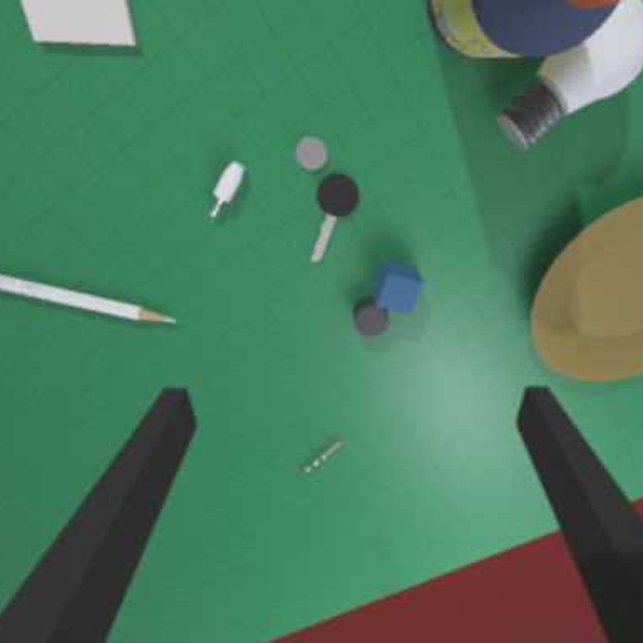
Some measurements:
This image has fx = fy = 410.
- Right or left: which way to slide the gripper toward the pencil?
- Left.
- Estimate the left/right move needed to align the gripper with the plug. Round it.
- 8 cm to the left.
- How far are the pincers' tips from the coin at column 312, row 153? Round it.
- 17 cm.
- By how much should the gripper move forward to bring its tips level with the bulb? Round it.
- 14 cm.
- To center the gripper on the key, go left or right?
- Left.
- Compute the distance along the gripper's forward axis from the finger tips to the plate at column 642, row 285. Round it.
- 18 cm.
- What is the forward (approach-axis) distance from the jaw tips to the spot at column 185, row 350? Round it.
- 16 cm.
